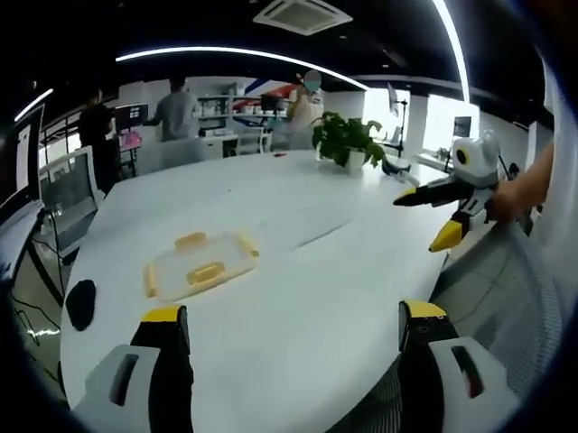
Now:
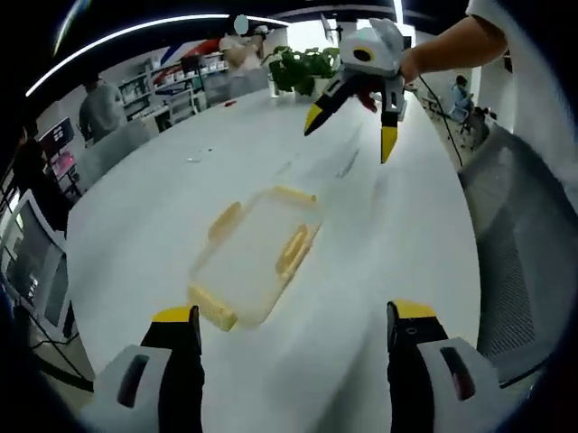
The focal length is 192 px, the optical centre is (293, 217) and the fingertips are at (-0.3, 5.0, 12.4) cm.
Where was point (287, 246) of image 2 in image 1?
[199, 269]
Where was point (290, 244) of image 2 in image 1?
[202, 269]
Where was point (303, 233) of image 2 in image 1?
[218, 267]
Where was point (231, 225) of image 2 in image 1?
[195, 245]
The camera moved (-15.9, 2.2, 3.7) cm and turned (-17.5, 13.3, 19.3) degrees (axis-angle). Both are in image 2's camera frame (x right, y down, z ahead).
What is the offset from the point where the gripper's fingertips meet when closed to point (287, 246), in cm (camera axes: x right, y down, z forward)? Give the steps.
In image 1: (199, 269)
Lens distortion: too large to triangulate
Depth by eye: about 18.7 cm
Right of the camera = (x - centre x) * depth / focal length = (287 - 293) * 18.7 / 192 = -0.6 cm
Down from the camera = (y - centre y) * depth / focal length = (246 - 217) * 18.7 / 192 = 2.8 cm
Offset = (right, down, depth) - fingertips = (-0.6, 2.8, 18.7) - (-0.3, 5.0, 12.4) = (-0.3, -2.2, 6.3) cm
If I closed now, would that point be between the fingertips? no
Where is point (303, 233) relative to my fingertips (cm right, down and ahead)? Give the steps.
In image 1: (218, 267)
Lens distortion: small
Corrected for the turn = (218, 267) rotated by (17.5, -13.3, -19.3) degrees = (180, 241)
Shift in x = 180 - 303 = -123 px
Pixels from centre = 180 - 293 = -113 px
Depth = (focal length * move right - pixels from centre * move ahead) / shift = (192 * (-15.9) - (-113) * 3.7) / (-123) = (-3052.8 - (-418.1)) / (-123) = -2634.7 / (-123) = 21.4 cm
Right of the camera = (x - centre x) * depth / focal length = (303 - 293) * 21.4 / 192 = 1.1 cm
Down from the camera = (y - centre y) * depth / focal length = (233 - 217) * 21.4 / 192 = 1.8 cm
Offset = (right, down, depth) - fingertips = (1.1, 1.8, 21.4) - (-0.3, 5.0, 12.4) = (1.4, -3.2, 9.0) cm
If I closed now, would that point be between the fingertips? no
